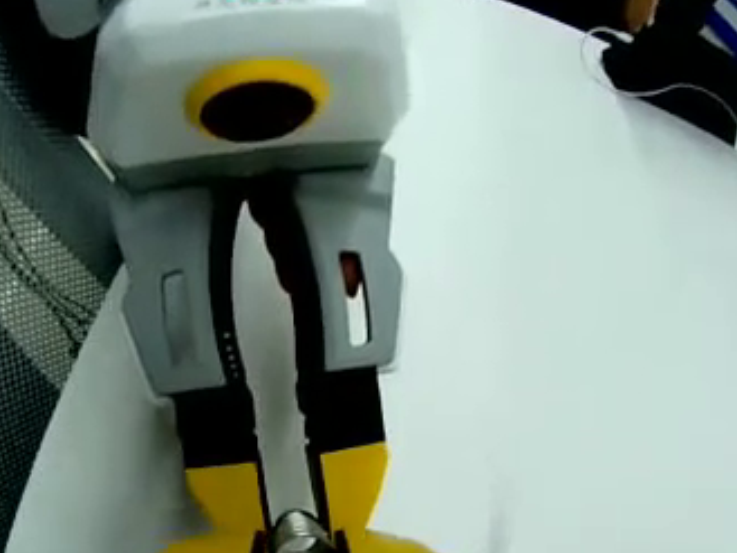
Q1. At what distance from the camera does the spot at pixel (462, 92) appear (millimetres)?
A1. 375 mm.

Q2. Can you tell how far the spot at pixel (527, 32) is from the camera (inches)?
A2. 19 in.

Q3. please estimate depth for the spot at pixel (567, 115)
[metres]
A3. 0.39 m.

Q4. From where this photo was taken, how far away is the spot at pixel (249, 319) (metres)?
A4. 0.23 m.

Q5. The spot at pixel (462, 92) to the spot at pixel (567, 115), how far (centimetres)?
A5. 11 cm.

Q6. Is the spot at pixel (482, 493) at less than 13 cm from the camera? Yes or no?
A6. No.

